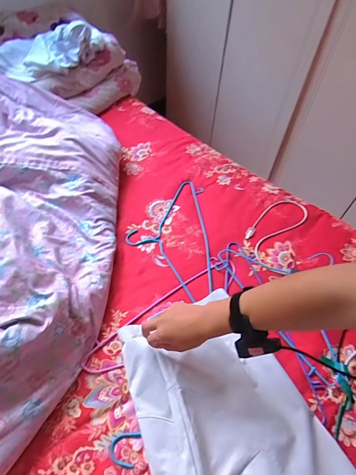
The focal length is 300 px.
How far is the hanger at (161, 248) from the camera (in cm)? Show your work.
Opposite edges: (128, 233), (193, 301)
Physical size ≈ 26.5 cm
Apparent size = √((193 - 128)² + (301 - 233)²) = 94 px
Distance from the camera = focal length · physical size / apparent size = 300 · 26.5 / 94 = 84.6 cm
